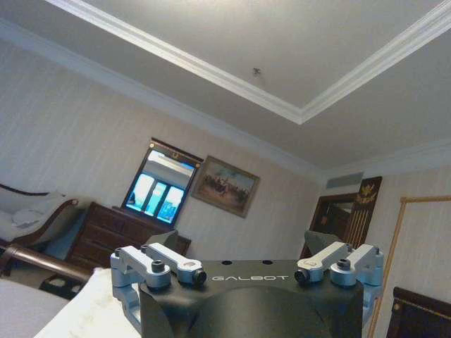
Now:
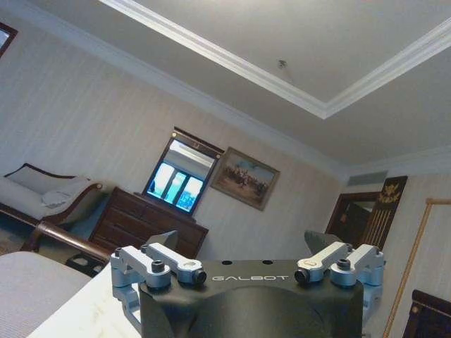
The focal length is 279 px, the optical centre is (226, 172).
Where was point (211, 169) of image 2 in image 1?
[191, 178]
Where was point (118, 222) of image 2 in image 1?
[96, 238]
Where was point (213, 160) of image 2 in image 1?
[192, 169]
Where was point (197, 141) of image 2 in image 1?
[176, 151]
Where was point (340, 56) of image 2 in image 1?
[312, 63]
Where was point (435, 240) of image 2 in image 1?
[412, 237]
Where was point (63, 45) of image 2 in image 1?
[30, 57]
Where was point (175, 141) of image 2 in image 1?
[153, 152]
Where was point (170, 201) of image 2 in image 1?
[151, 213]
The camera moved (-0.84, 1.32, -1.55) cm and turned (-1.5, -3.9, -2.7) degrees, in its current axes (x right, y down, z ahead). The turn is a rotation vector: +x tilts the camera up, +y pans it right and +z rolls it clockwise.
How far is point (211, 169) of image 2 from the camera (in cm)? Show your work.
In image 1: (191, 178)
Lens distortion: small
Corrected for the turn = (191, 178) rotated by (1.5, 3.9, 2.7) degrees = (210, 169)
Shift in x = 210 - 211 = -1 px, too small to triangulate
Depth by eye ≈ 371.2 cm
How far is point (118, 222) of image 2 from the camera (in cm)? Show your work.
In image 1: (96, 238)
Lens distortion: small
Corrected for the turn = (96, 238) rotated by (1.5, 3.9, 2.7) degrees = (116, 223)
Shift in x = 116 - 118 = -2 px, too small to triangulate
Depth by eye ≈ 302.2 cm
